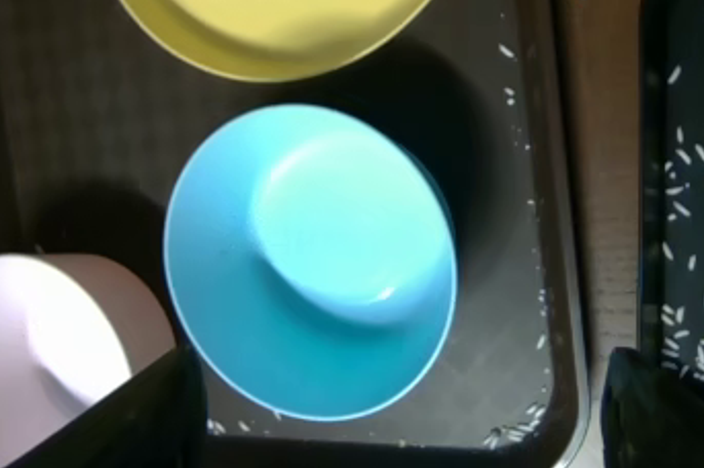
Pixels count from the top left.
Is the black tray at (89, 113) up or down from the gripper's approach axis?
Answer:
Go down.
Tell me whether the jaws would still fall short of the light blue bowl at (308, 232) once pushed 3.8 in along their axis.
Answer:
yep
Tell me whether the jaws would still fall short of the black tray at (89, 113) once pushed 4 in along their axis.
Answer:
yep
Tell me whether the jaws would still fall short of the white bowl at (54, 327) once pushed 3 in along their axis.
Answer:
yep
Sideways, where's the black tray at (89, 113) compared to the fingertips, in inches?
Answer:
Just about 6.0 in to the left.
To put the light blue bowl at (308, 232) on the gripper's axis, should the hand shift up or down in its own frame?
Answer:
It's down.
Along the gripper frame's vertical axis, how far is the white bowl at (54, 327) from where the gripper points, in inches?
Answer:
Move 5.9 in down.
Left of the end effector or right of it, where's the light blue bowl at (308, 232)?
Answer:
Should be left.
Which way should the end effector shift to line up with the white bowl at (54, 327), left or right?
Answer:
Left, judging by the image.
